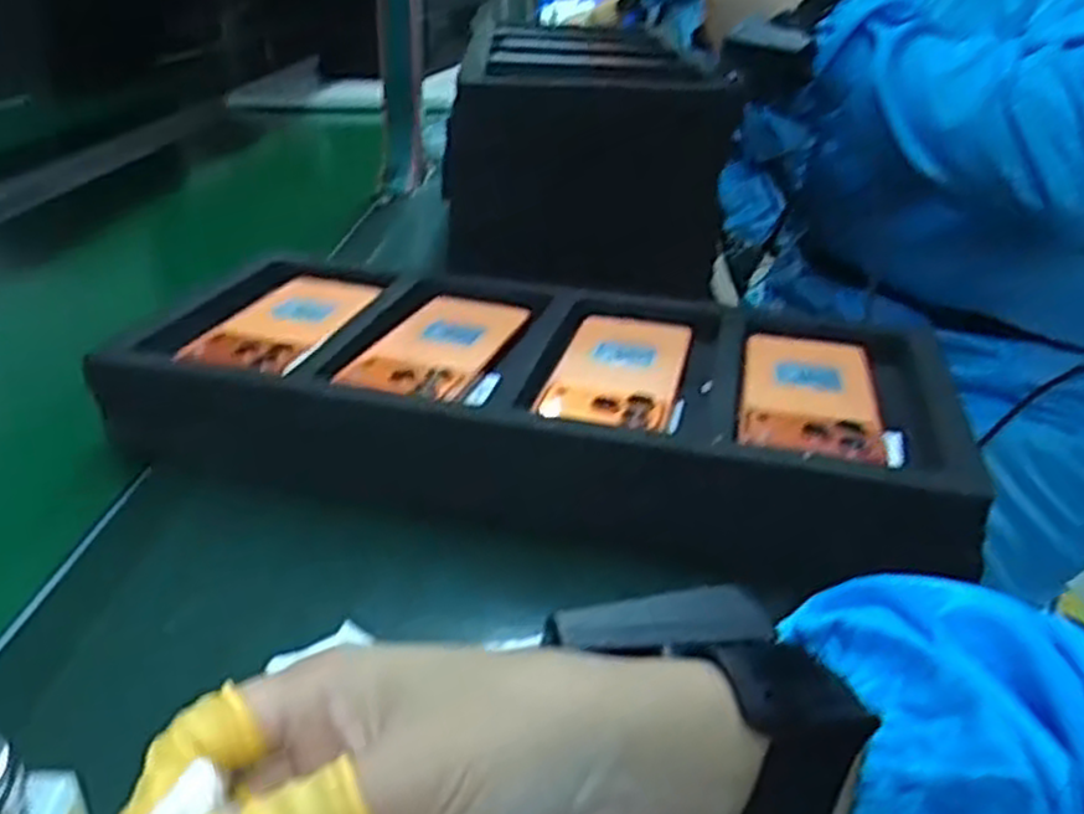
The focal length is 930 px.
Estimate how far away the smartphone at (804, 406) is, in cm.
54.4
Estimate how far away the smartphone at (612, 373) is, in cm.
57.9
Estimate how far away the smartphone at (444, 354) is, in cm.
59.7
